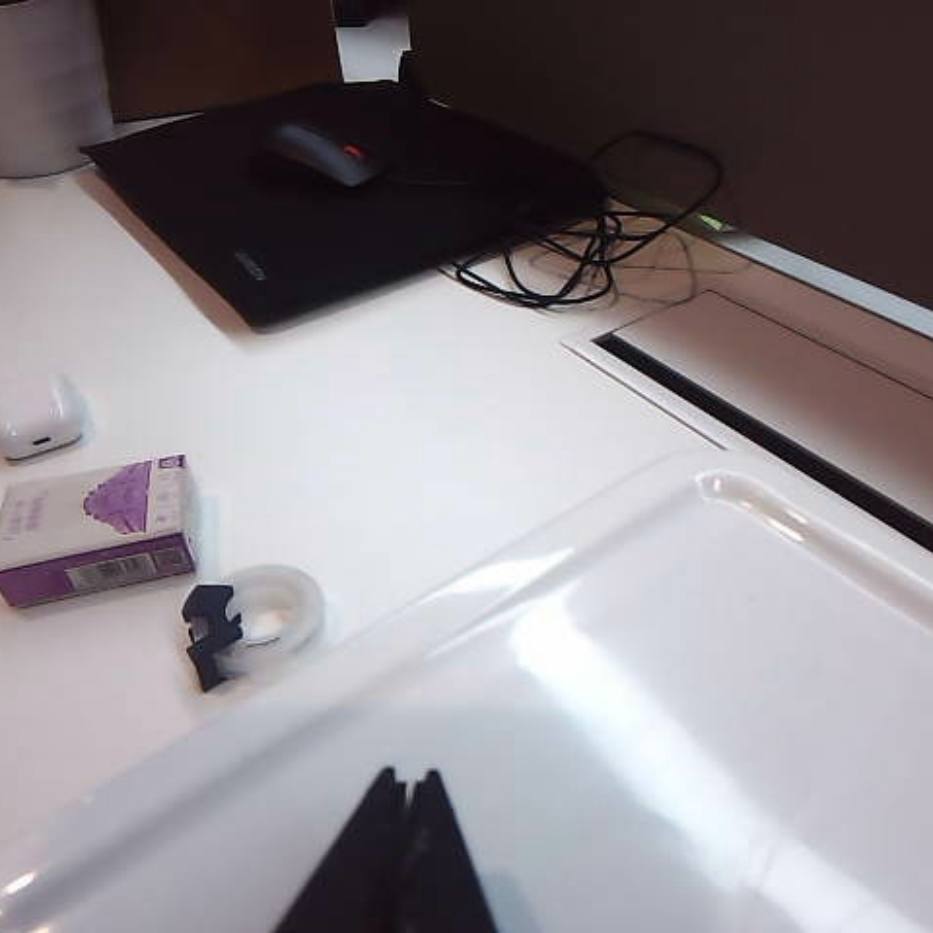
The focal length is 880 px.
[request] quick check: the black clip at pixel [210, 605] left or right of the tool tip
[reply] Left!
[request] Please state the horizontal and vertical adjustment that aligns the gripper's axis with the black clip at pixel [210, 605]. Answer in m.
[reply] Aligning the claw with the black clip at pixel [210, 605] in the tool frame takes 0.102 m left and 0.138 m down.
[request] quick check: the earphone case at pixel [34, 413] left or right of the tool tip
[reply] Left!
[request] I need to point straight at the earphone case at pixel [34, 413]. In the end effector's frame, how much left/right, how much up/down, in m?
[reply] The sideways and vertical offset from the gripper's axis to the earphone case at pixel [34, 413] is 0.224 m left and 0.125 m down.
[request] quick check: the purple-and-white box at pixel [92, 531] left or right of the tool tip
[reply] Left!
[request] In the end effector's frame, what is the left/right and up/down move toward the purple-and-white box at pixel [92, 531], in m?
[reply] It's 0.155 m left and 0.125 m down in the gripper's frame.
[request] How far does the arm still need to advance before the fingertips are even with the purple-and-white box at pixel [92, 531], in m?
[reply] The purple-and-white box at pixel [92, 531]: 0.220 m.
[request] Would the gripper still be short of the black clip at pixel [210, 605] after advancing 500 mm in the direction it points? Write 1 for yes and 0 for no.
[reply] 0
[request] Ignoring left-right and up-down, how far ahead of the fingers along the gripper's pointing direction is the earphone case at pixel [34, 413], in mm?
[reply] 317 mm forward.
